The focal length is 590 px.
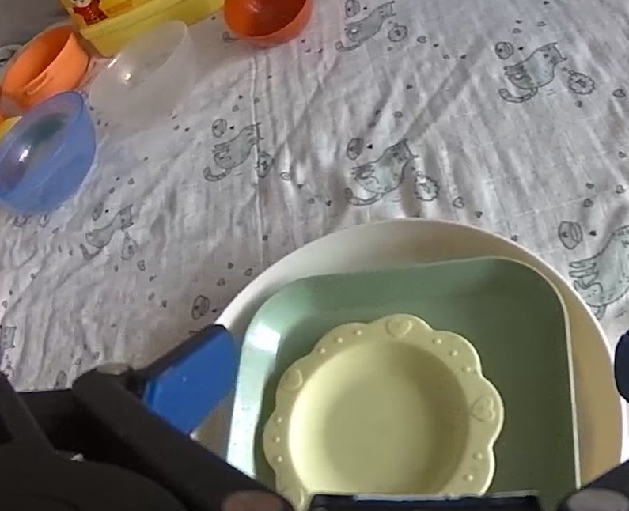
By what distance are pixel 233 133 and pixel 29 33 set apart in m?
0.473

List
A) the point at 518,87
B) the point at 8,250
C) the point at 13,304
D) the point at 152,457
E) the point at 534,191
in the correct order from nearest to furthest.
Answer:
the point at 152,457
the point at 534,191
the point at 518,87
the point at 13,304
the point at 8,250

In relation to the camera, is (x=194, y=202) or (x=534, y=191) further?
(x=194, y=202)

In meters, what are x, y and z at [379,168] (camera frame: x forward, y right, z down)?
(0.315, 0.035, -0.047)

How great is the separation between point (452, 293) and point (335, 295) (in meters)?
0.054

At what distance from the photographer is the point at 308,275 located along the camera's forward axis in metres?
0.269

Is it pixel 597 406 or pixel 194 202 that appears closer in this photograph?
pixel 597 406

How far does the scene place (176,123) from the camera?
0.408 meters

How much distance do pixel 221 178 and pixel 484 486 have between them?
243 mm

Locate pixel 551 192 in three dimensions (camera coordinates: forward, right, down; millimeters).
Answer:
(260, 111, -29)

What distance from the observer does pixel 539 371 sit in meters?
0.208

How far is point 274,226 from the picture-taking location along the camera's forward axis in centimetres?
32.4

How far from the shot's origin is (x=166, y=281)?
33.6 centimetres

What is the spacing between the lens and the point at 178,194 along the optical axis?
36.9 cm

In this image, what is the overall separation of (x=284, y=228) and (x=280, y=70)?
5.39 inches

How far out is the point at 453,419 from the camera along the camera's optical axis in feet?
0.712

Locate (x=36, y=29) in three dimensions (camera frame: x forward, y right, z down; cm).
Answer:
(65.7, -36.9, -27.2)

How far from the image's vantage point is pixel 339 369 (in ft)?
0.816

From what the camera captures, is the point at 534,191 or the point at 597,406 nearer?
the point at 597,406

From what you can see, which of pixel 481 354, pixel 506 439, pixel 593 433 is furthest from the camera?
pixel 481 354

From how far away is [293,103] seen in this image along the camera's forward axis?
0.372 metres

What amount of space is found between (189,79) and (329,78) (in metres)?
0.108

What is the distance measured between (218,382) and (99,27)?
46.5 centimetres
